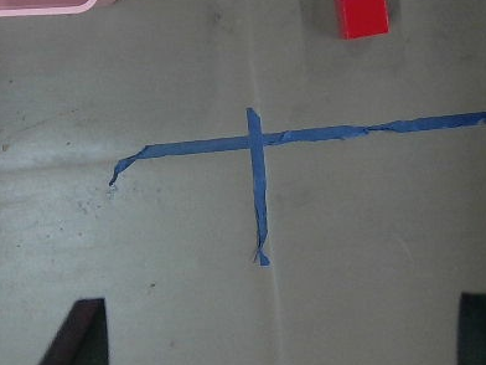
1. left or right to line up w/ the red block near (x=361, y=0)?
right
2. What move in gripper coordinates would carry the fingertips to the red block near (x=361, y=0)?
right 2.9in / up 4.1in / forward 10.2in
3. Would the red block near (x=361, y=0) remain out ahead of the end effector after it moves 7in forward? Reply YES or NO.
YES
